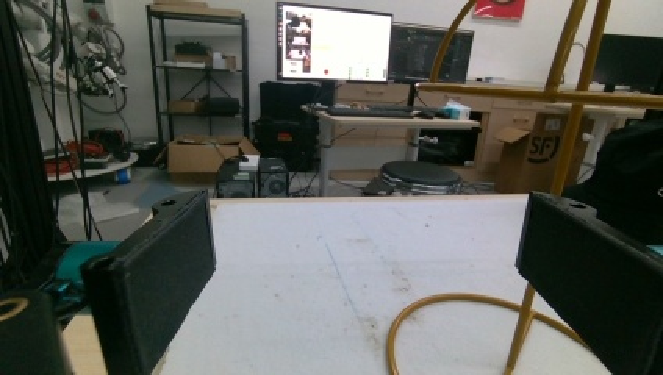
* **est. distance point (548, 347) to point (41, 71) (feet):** 8.7
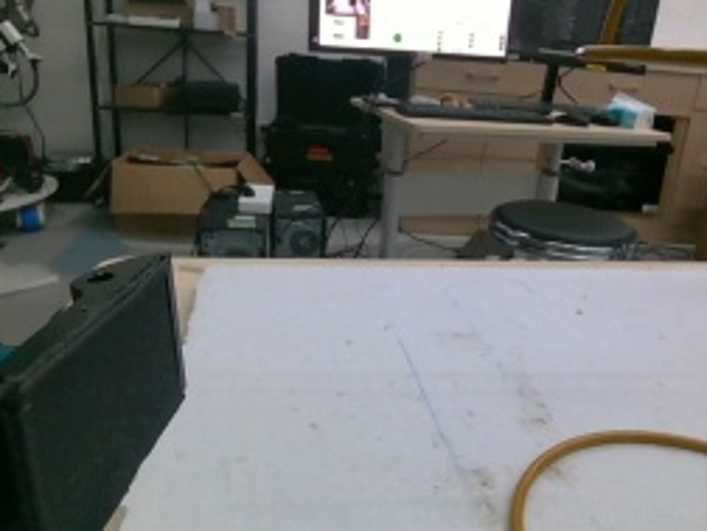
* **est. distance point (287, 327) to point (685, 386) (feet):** 0.8
